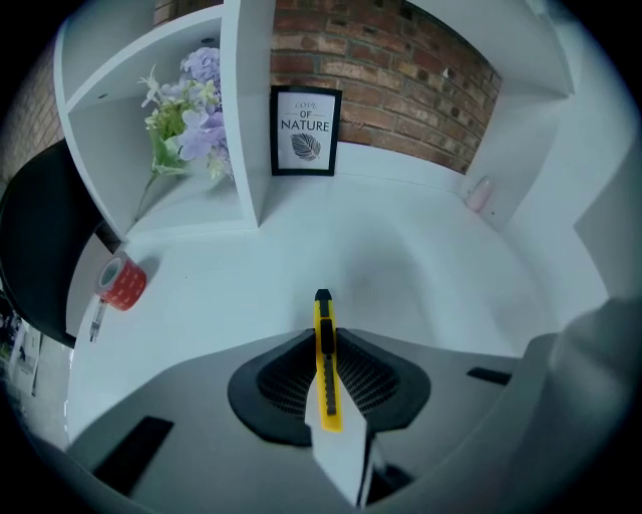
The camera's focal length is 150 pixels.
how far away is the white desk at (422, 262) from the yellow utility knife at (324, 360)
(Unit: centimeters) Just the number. 19.0
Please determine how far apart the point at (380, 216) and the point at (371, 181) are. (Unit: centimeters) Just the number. 16.3
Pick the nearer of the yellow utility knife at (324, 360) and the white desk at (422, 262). yellow utility knife
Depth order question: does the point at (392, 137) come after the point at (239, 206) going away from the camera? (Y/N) Y
